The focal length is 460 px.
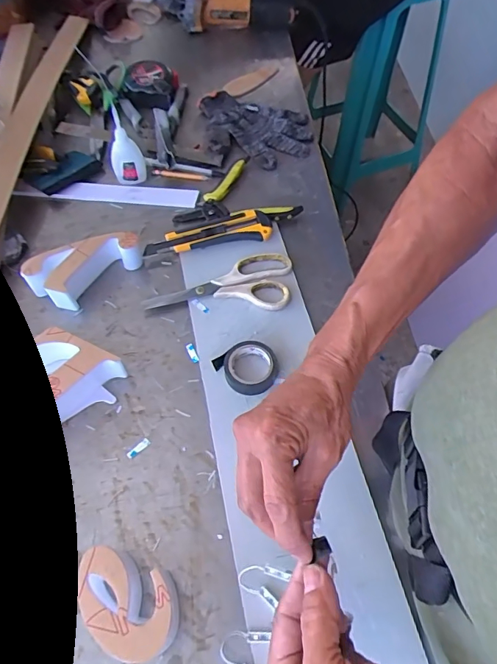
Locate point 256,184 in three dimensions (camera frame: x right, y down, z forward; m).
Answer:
(0.011, -0.216, 0.669)

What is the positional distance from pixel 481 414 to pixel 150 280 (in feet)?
1.419

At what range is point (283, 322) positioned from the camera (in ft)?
1.778

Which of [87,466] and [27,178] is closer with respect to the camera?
[87,466]

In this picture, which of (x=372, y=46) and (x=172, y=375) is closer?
(x=172, y=375)

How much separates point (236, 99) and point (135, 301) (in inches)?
16.64

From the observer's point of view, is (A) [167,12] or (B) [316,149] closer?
(B) [316,149]

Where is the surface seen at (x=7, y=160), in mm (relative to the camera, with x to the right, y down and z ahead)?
(-337, -239, 638)

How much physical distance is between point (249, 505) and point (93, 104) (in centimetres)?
69.9

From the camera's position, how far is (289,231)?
2.061ft

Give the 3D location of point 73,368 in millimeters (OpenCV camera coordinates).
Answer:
(-180, 37, 469)

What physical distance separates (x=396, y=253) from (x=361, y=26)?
1.089m

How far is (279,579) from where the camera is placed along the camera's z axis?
397 millimetres

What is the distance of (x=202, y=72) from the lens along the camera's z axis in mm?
831

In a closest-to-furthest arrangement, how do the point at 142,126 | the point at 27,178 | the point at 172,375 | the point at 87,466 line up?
the point at 87,466
the point at 172,375
the point at 27,178
the point at 142,126

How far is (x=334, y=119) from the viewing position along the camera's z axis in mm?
1732

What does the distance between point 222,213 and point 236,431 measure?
15.27 inches

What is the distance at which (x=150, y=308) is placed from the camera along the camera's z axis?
0.550 metres

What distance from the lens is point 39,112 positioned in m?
0.697

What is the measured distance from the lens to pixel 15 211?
2.108 feet

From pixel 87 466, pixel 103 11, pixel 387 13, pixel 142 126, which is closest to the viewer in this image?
pixel 87 466

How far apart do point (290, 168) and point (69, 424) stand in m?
0.474

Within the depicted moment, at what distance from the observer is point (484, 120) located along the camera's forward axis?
0.335 m
